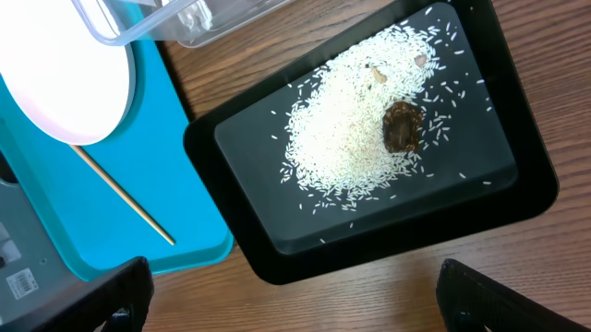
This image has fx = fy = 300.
Prompt: Must the brown scrap at 403,118 go left or right to be in the horizontal centre of the picture?
Response: left

Prompt: The black tray at 444,207 doesn't move. Which direction in the frame, up or down, does the brown scrap at 403,118 have to travel to reach it?
Response: down

Prompt: Check this for me: is the brown scrap at 403,118 narrower than 0.05 m?
Response: yes

